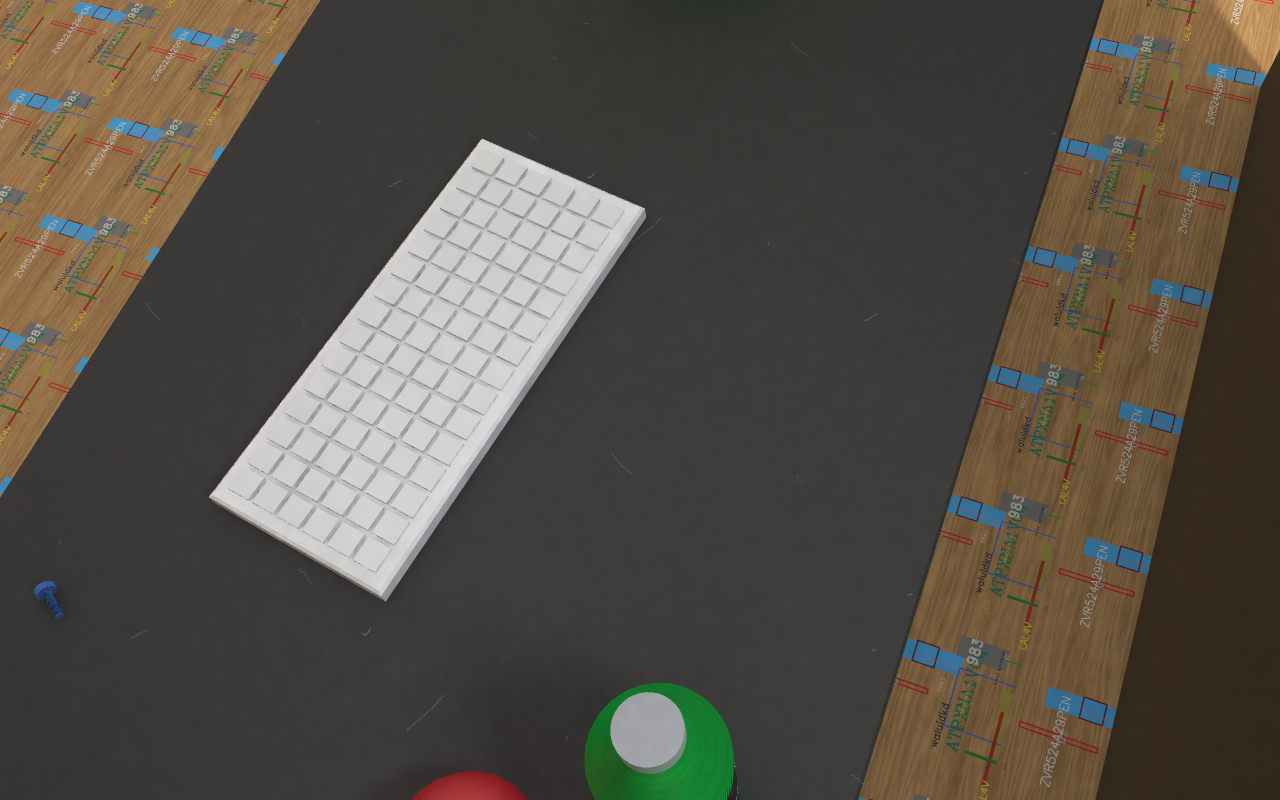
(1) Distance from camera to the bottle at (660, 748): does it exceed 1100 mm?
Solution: No.
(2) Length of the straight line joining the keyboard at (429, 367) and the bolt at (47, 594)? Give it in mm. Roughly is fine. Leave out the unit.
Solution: 261
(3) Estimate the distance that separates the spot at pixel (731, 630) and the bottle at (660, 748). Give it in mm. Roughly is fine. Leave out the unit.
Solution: 209
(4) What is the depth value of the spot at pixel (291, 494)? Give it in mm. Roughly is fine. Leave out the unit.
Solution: 757
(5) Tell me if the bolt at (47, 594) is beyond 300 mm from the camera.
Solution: Yes.
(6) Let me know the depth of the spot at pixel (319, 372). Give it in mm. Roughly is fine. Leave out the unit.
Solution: 791
